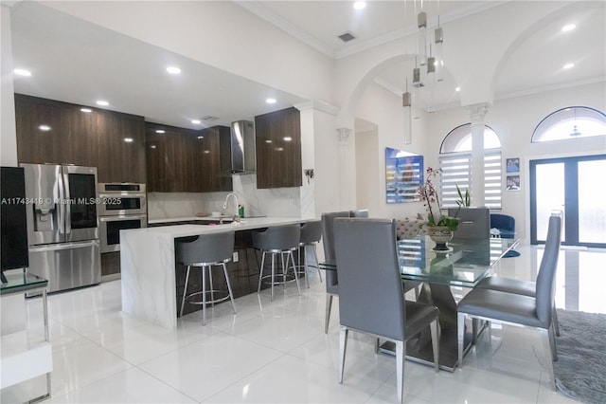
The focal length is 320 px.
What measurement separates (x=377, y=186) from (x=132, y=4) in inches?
209

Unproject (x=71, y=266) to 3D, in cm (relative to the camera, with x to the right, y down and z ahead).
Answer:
(-326, 90, 450)

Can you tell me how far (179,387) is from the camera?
211 centimetres

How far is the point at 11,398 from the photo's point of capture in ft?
6.63

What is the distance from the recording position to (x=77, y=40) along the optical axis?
2875 millimetres

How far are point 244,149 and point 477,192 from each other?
12.5 feet

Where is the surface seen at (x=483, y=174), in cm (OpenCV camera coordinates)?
(235, -35, 416)

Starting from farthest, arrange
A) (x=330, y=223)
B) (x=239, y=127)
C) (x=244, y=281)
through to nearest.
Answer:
(x=239, y=127), (x=244, y=281), (x=330, y=223)

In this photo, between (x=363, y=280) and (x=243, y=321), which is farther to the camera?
(x=243, y=321)

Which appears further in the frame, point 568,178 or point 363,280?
point 568,178

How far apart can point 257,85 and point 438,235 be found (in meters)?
2.80

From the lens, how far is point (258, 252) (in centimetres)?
433

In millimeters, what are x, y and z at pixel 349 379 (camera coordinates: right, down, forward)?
(315, 1195, 2150)

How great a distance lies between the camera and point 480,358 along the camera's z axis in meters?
2.38

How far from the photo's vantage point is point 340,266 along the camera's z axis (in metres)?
2.03

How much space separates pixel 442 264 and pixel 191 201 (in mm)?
5914

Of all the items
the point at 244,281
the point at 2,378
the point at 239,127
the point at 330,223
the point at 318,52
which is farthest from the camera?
the point at 239,127

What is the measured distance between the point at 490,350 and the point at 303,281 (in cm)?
265

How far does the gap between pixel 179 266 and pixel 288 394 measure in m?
2.02

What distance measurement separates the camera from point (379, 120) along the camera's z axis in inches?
265

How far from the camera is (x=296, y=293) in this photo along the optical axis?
162 inches

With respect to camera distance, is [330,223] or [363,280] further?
[330,223]

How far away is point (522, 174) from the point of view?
24.6ft
